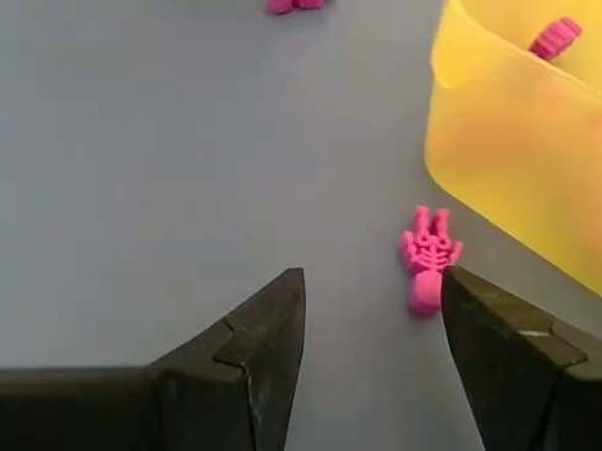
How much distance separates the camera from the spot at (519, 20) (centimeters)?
Around 15.2 cm.

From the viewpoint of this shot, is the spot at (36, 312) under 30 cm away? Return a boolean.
True

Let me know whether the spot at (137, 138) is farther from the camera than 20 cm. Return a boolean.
False

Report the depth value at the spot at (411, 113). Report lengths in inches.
It's 6.6 in away.

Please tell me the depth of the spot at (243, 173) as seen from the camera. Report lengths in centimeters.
I'd say 15.5 cm.

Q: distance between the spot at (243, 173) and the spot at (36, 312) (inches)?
Roughly 3.1 in.

